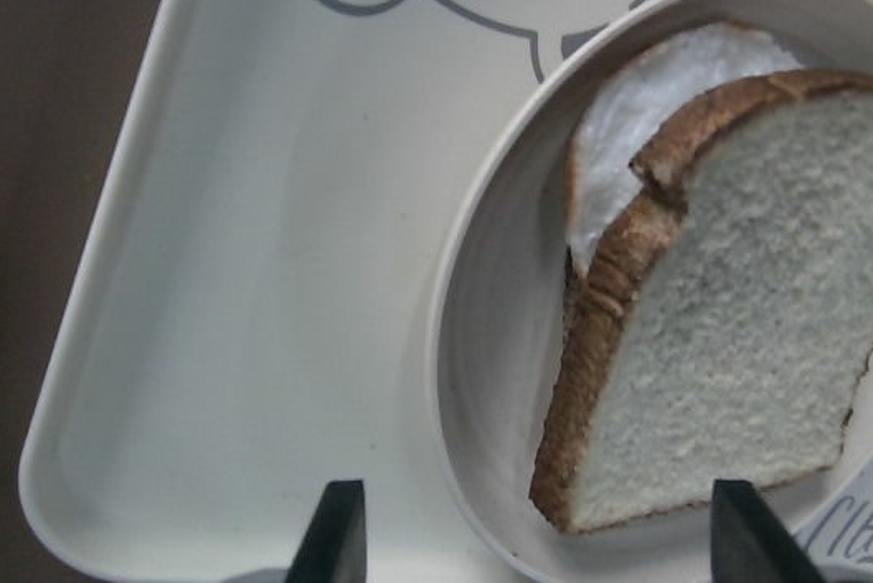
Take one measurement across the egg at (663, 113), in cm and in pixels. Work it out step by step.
Physical span: about 7.1 cm
Opposite edges: (567, 205), (752, 29)
Span in the image = sqrt((752 - 567)^2 + (205 - 29)^2) = 255 px
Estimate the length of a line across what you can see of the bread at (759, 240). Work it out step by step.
Physical span: about 13.7 cm
Opposite edges: (656, 512), (823, 72)
Span in the image = sqrt((823 - 656)^2 + (512 - 72)^2) = 471 px
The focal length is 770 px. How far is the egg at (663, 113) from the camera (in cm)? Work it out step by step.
Depth = focal length * physical span / span in the image = 770 * 7.1 / 255 = 21.4 cm
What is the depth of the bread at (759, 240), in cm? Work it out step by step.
Depth = focal length * physical span / span in the image = 770 * 13.7 / 471 = 22.4 cm
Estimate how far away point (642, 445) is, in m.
0.22
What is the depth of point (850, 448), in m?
0.30
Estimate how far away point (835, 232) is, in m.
0.21
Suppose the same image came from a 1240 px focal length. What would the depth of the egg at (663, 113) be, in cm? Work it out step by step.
Depth = focal length * physical span / span in the image = 1240 * 7.1 / 255 = 34.5 cm
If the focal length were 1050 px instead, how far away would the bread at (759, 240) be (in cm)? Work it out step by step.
Depth = focal length * physical span / span in the image = 1050 * 13.7 / 471 = 30.5 cm
